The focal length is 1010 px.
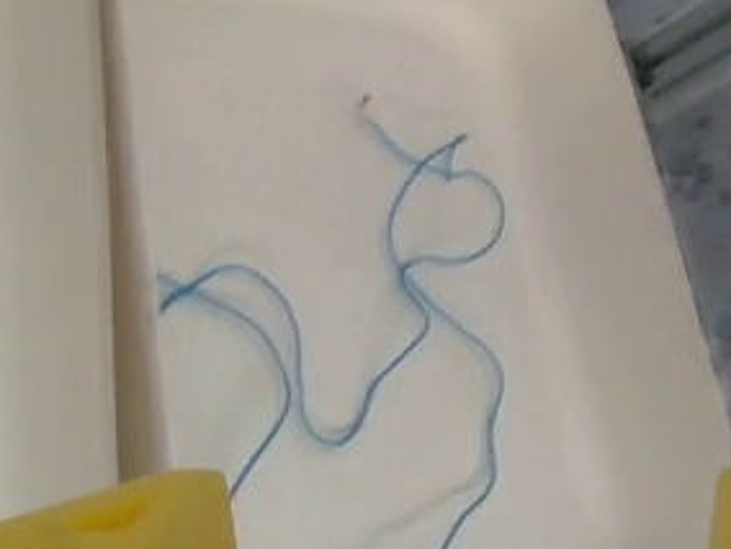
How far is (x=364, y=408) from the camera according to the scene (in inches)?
16.62

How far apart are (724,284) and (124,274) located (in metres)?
0.456

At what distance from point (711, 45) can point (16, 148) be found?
0.443 m

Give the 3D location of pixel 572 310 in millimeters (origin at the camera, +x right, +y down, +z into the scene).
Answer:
(101, 17, 494)

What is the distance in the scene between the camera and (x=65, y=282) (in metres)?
0.315

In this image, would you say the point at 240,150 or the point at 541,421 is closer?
the point at 240,150

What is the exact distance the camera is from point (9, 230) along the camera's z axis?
0.354 meters

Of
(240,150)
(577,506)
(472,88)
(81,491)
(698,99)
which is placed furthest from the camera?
(698,99)

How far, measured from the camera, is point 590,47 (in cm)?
48.0

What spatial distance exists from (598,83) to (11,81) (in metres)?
0.264

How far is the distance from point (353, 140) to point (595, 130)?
0.119 meters

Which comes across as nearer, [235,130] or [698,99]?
[235,130]

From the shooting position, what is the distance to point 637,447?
0.467 meters

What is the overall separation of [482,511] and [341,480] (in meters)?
0.071

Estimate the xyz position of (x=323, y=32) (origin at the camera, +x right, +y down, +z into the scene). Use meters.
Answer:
(-0.020, -0.113, 0.468)

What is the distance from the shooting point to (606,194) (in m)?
0.477

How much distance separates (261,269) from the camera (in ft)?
1.356

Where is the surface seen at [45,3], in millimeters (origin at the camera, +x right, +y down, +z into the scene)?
(-109, -92, 347)

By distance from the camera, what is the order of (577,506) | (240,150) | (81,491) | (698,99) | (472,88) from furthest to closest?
(698,99)
(472,88)
(577,506)
(240,150)
(81,491)

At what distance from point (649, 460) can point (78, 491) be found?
0.877 ft

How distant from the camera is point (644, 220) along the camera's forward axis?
0.459 m

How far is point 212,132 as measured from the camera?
41.9 cm

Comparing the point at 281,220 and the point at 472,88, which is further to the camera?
the point at 472,88
